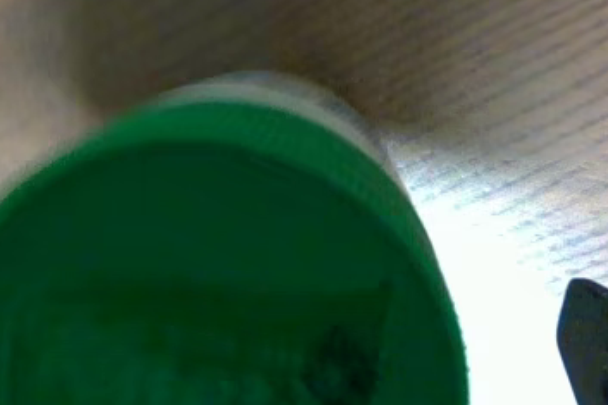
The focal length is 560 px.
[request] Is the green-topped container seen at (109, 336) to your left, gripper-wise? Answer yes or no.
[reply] Yes.
